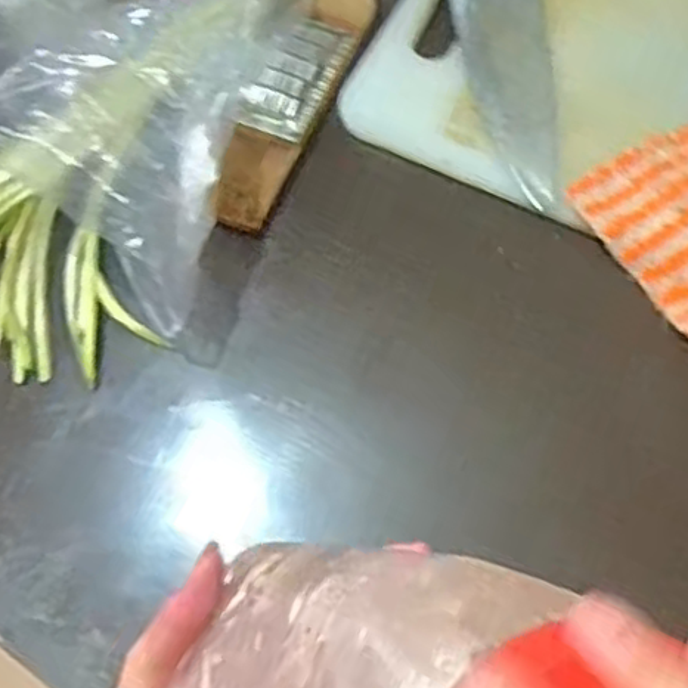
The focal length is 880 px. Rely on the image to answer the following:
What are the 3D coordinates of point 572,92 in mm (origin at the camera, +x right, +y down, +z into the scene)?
(153, -168, 567)

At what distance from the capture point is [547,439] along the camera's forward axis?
0.570 metres

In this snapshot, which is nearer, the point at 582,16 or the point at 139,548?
the point at 139,548

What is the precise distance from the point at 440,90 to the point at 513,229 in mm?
114

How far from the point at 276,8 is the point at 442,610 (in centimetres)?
48.3

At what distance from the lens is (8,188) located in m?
0.586

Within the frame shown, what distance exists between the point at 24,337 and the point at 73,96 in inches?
6.16

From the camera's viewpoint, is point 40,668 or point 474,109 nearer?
point 40,668

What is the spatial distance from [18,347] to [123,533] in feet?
0.441

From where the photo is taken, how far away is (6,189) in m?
0.586

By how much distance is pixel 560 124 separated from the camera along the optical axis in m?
0.564

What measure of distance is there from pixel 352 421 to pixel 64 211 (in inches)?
9.07

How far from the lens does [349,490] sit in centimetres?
53.9

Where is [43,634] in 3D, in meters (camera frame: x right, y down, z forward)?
(-0.160, 0.153, 0.508)

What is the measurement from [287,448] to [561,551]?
0.190 metres

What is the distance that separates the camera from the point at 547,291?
560 mm

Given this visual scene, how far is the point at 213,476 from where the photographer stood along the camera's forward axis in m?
0.527

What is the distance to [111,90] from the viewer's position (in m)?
0.505

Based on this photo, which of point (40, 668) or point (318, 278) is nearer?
point (40, 668)

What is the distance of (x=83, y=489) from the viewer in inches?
21.10

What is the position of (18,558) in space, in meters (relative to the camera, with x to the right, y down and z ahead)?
(-0.182, 0.118, 0.527)
